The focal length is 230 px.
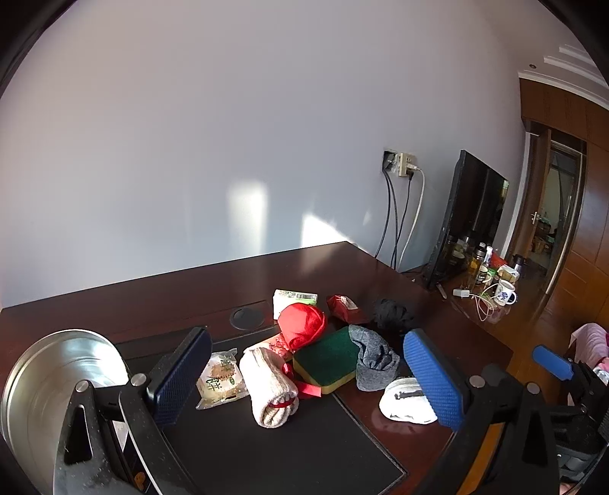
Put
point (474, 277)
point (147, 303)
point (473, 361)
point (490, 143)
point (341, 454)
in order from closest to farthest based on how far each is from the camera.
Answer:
1. point (341, 454)
2. point (473, 361)
3. point (147, 303)
4. point (474, 277)
5. point (490, 143)

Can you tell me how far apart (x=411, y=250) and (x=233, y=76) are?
965 millimetres

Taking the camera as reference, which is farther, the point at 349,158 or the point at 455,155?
the point at 455,155

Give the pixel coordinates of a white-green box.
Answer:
[292, 298]

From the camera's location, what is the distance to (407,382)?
24.6 cm

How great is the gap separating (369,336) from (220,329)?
0.238 m

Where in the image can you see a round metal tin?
[57, 377]

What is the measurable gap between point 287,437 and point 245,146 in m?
0.544

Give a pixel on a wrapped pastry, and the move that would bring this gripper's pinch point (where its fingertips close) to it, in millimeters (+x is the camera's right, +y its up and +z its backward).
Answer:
(219, 378), offset (-106, -107, -118)

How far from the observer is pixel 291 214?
614mm

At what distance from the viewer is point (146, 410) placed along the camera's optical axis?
0.047 m

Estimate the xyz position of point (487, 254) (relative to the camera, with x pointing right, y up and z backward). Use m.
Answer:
(1.127, 0.050, -1.139)

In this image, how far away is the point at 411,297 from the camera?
0.491 m

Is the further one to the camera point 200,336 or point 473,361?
point 473,361

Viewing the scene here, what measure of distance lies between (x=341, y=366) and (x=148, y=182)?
0.498 metres

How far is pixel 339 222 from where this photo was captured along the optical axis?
71.0cm

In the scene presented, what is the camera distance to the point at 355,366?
283mm

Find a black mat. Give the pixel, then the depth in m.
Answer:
[267,449], 0.196 m

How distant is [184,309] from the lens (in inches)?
15.53

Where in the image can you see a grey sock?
(374, 359)

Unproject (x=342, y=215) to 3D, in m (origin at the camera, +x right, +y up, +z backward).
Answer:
(0.113, 0.146, -0.706)

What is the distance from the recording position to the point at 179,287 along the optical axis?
0.455 meters

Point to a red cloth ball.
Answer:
(302, 325)
